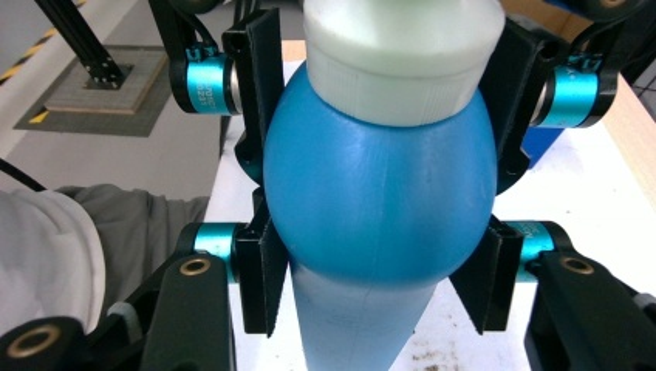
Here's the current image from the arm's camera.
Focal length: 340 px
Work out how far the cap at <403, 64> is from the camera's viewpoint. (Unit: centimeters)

Approx. 4.3 cm

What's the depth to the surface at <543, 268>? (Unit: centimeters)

Approx. 6.6 cm

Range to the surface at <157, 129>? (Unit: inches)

Approx. 55.0 in

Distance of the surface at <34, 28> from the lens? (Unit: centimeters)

Approx. 177.8 cm

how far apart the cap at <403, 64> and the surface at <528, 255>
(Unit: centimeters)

Approx. 5.4 cm

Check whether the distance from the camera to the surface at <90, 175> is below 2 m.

Yep

